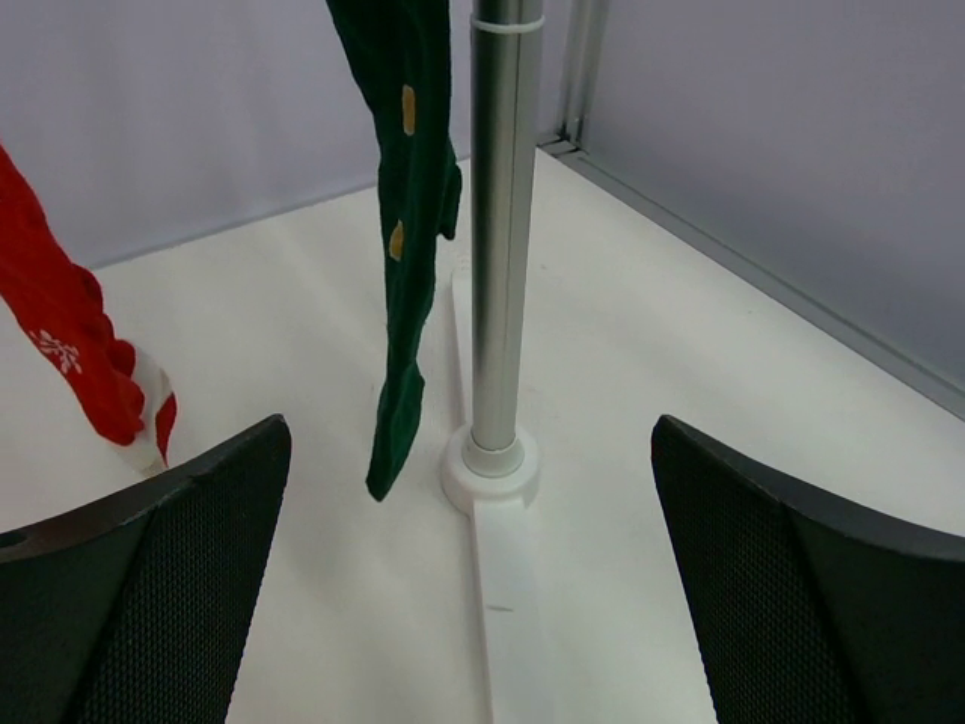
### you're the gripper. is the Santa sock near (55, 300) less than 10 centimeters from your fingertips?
nope

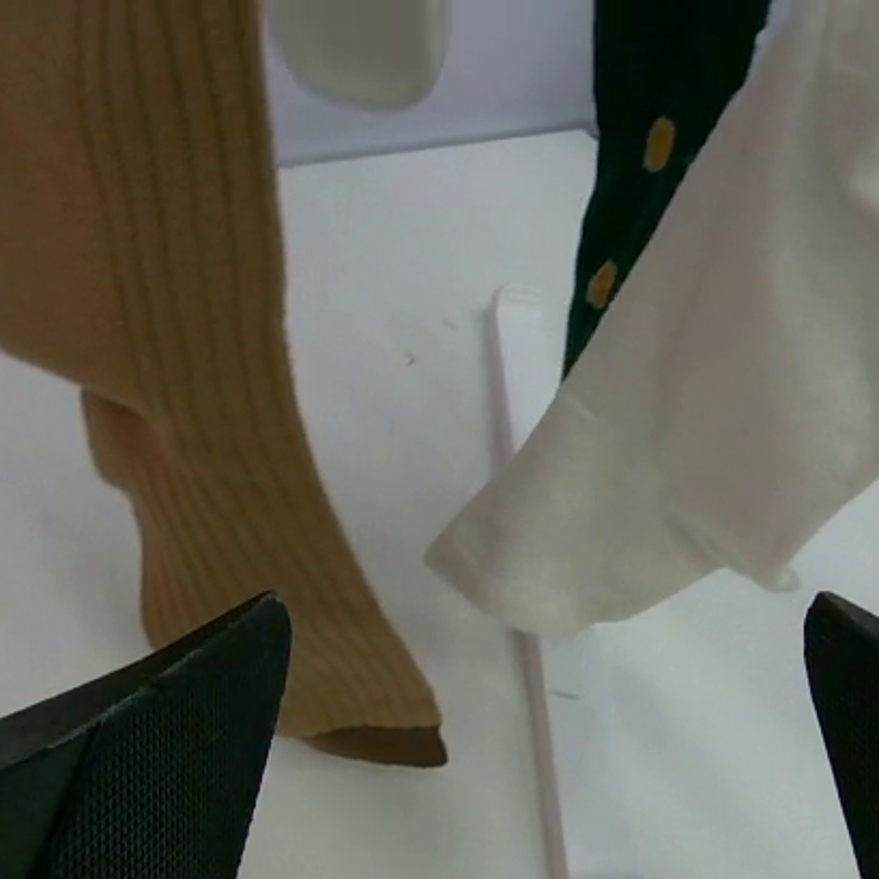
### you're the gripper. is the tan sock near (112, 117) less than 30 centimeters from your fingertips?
yep

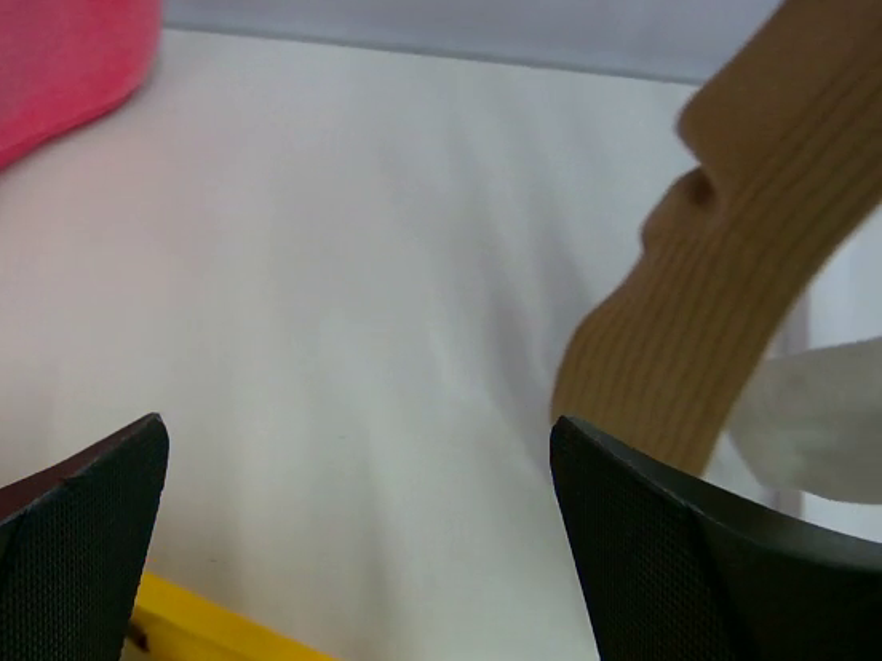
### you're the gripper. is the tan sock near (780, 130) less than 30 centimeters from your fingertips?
yep

